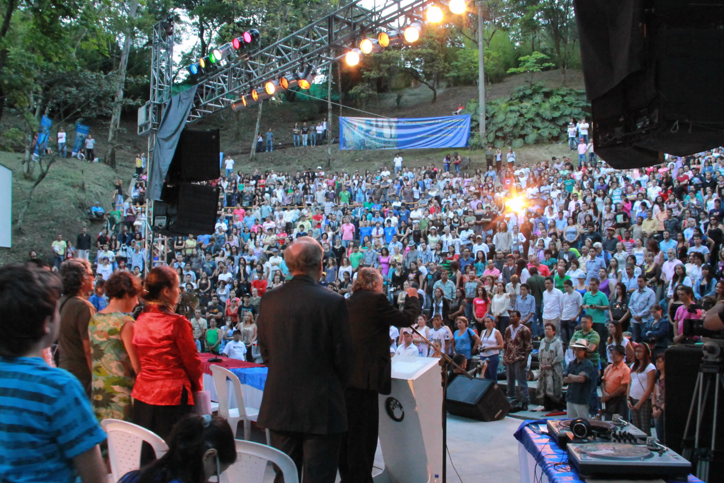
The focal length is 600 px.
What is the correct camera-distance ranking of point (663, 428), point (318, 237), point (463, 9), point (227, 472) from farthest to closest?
point (318, 237)
point (463, 9)
point (663, 428)
point (227, 472)

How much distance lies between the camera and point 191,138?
8.26m

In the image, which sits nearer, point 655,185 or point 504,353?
point 504,353

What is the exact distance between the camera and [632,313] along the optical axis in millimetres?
8726

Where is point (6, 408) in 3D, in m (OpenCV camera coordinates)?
(-0.85, 0.40, 1.45)

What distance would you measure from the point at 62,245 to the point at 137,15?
17322mm

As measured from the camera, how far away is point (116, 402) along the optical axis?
335 cm

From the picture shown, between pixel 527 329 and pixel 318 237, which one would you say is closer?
pixel 527 329

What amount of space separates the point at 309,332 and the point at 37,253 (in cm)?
1842

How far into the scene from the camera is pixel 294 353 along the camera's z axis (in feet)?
9.38

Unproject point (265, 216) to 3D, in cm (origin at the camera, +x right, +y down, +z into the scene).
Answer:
(-317, -83, 1980)

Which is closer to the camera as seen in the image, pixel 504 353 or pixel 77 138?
pixel 504 353

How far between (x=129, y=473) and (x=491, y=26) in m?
37.8

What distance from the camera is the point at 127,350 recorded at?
10.7ft

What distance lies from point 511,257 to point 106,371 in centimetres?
875

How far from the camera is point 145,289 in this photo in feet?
10.2

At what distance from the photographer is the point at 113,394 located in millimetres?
3341

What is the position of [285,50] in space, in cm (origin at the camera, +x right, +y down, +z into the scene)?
(-156, -390, 1231)

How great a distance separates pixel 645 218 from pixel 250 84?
7934 mm

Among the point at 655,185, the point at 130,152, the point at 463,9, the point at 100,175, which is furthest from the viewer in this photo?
the point at 130,152

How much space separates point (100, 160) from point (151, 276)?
2814 cm

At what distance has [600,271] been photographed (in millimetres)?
9768

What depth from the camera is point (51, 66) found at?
1336cm
